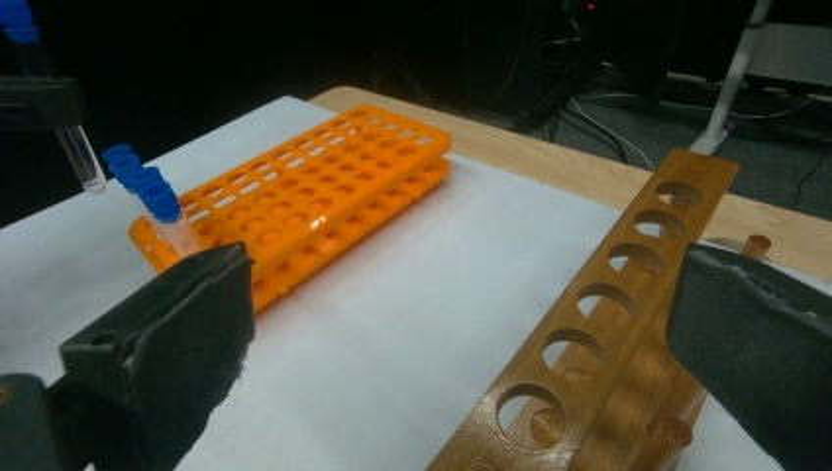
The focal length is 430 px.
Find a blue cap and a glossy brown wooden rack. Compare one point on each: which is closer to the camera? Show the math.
Blue cap: pixel (157, 195), depth ≈ 22.9 cm
Glossy brown wooden rack: pixel (591, 403), depth ≈ 14.5 cm
Comparison: 14.5 < 22.9
Closer: glossy brown wooden rack
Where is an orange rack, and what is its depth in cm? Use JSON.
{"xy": [316, 191], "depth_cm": 32.9}
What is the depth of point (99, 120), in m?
0.91
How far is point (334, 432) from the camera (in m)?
0.23
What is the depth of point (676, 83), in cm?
184.2
